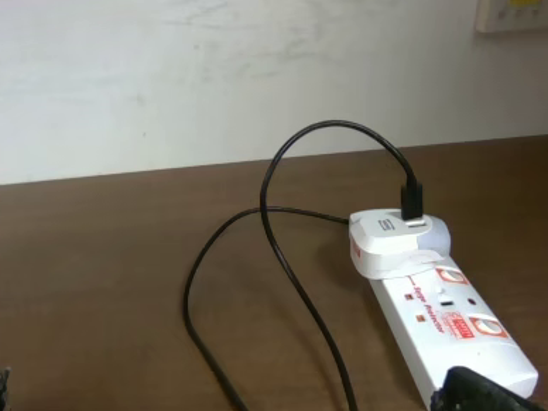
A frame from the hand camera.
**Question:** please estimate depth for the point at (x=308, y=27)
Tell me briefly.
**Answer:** I'd estimate 55 centimetres.

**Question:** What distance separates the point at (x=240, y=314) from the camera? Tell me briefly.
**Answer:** Depth: 36 centimetres.

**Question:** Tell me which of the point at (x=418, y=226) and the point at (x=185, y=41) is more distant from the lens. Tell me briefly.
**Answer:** The point at (x=185, y=41) is further.

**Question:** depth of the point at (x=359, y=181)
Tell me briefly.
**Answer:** Roughly 56 centimetres.

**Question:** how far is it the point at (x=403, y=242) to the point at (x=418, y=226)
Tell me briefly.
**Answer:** Around 2 centimetres.

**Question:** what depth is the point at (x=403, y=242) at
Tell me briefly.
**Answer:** It's 35 centimetres away.

